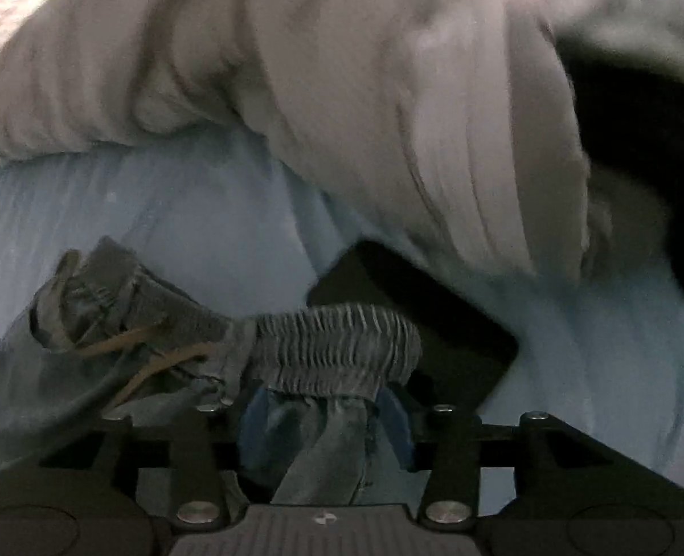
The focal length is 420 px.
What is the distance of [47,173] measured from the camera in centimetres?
50.6

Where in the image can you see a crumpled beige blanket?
(329,56)

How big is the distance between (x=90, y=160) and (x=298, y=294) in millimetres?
383

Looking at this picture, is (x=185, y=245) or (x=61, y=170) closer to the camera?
(x=185, y=245)

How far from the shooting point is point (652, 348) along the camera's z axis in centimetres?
21.1

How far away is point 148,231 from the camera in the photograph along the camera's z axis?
379 mm

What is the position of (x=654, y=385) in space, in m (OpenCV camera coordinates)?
(0.194, 0.065, 0.203)

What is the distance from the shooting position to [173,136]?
1.410 feet

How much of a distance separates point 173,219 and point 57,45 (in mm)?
277

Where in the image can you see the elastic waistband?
(335,347)

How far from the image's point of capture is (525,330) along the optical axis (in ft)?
0.782

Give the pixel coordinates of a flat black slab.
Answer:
(420, 312)

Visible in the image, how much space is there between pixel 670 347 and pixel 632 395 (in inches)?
1.72

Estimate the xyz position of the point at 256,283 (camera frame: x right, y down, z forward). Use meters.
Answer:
(-0.065, 0.004, 0.319)

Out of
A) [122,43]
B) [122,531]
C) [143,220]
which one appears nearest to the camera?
[122,531]

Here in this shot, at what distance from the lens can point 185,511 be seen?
5.4 cm

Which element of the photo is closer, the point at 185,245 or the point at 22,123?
the point at 185,245

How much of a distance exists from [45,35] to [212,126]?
0.273 m

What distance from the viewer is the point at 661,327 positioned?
0.214 m

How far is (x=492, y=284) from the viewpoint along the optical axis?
25.5cm
